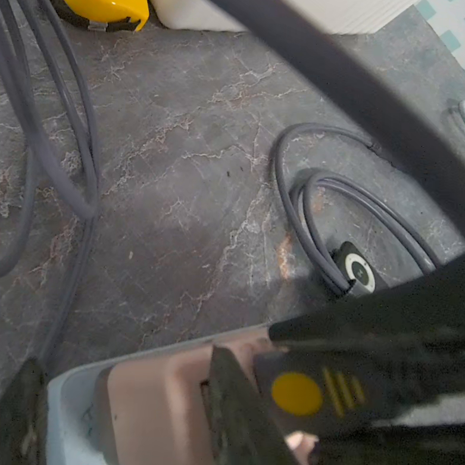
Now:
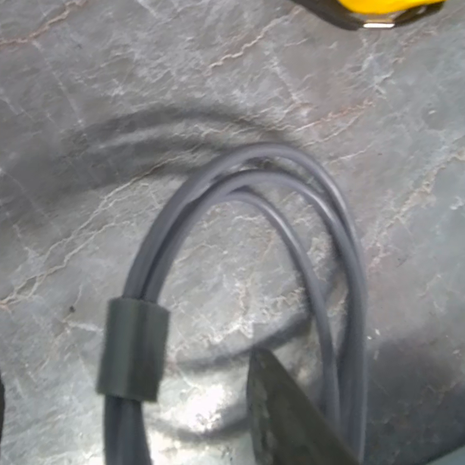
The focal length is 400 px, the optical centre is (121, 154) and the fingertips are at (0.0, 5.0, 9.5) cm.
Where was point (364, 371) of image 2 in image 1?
[116, 261]
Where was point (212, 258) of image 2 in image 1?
out of view
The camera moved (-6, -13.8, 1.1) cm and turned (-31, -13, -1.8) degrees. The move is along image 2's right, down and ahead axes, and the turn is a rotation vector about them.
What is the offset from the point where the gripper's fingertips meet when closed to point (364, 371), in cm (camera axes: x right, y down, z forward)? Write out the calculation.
In image 1: (116, 261)
Lens distortion: small
Corrected for the turn = (116, 261) rotated by (31, 13, 1.8) degrees = (211, 39)
Shift in y = 39 - 371 = -332 px
Pixels from centre = 39 - 154 = -115 px
Depth = (focal length · move down - pixels from centre · move ahead) / shift = (400 · (-13.8) - (-115) · 1.1) / (-332) = (-5520 - (-126.5)) / (-332) = -5393.5 / (-332) = 16.2 cm
Right of the camera ≈ 9.8 cm
Down from the camera ≈ 8.3 cm
Offset = (right, down, depth) - fingertips = (9.8, 8.3, 16.2) - (0.0, 5.0, 9.5) = (9.8, 3.3, 6.7) cm
Between the fingers? no
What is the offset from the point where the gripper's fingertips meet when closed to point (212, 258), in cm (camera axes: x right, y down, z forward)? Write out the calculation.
In image 1: out of view, so can't triangulate
Estimated depth ≈ 15.3 cm
Right of the camera ≈ 3.5 cm
Down from the camera ≈ 3.7 cm
Offset = (right, down, depth) - fingertips = (3.5, 3.7, 15.3) - (0.0, 5.0, 9.5) = (3.5, -1.3, 5.8) cm
Between the fingers? no
